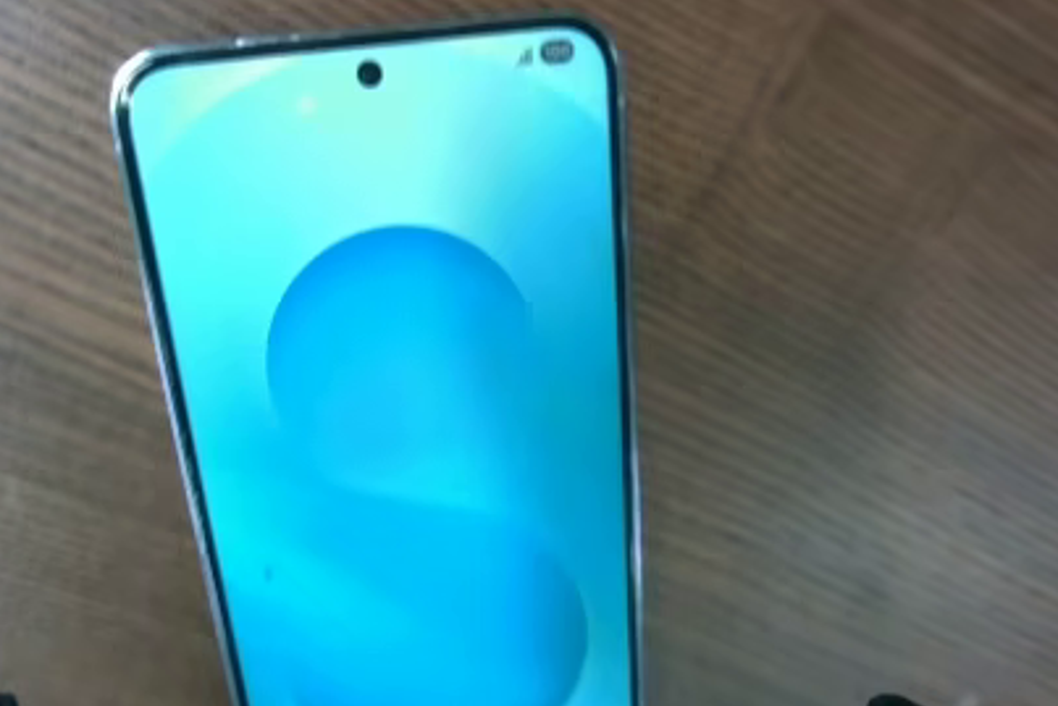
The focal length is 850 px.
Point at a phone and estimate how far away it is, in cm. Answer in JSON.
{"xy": [376, 171], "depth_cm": 12.0}
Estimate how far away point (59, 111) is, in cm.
12.1
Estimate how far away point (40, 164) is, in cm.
12.2
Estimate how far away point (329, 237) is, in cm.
12.2
